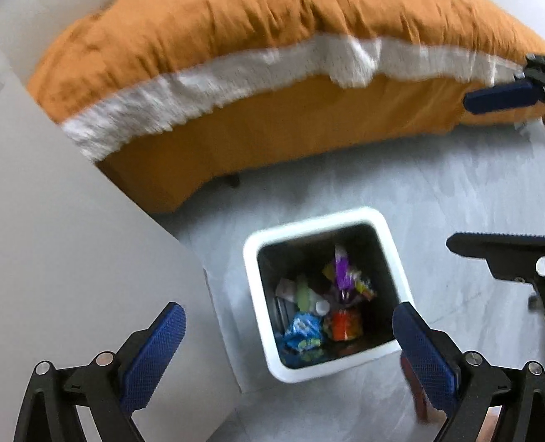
Query: Farther one, the point at (87, 259) or the purple wrapper?
Result: The purple wrapper.
Query: Find the blue wrapper. Give the pixel, then the depth in millimeters.
Result: (303, 329), 515 mm
Query: At what distance from the camera does the red-orange packet appear?
Result: 498 mm.
Query: Given the point at (90, 114) and the white square bin, return the one closer to the camera.
Result: The point at (90, 114).
Query: Report the depth value at the point at (179, 220).
Result: 729 mm.
